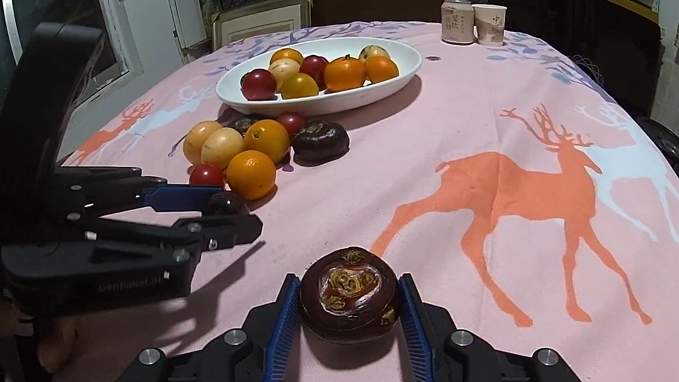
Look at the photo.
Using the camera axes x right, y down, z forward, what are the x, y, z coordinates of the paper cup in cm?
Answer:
(26.3, -36.2, 43.3)
